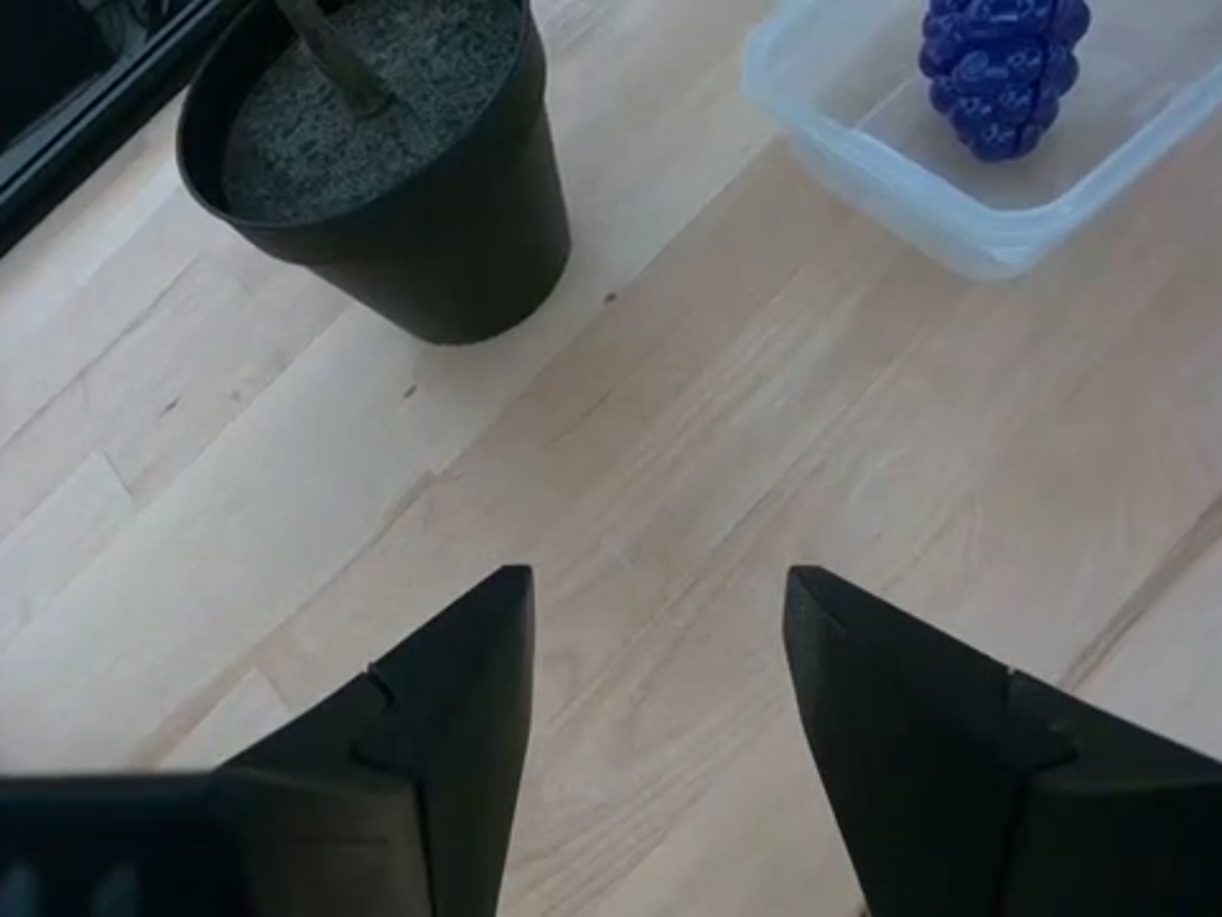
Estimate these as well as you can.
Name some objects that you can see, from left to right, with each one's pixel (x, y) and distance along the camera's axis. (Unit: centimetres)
- black plant pot: [467, 248], 25.7 cm
- purple toy grapes: [999, 72], 25.2 cm

